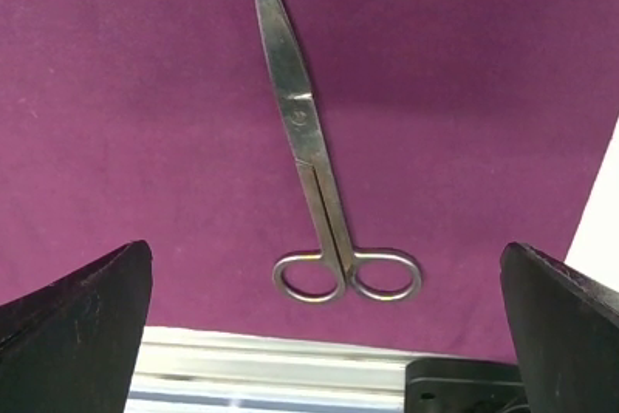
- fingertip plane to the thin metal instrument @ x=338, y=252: 3.4 centimeters
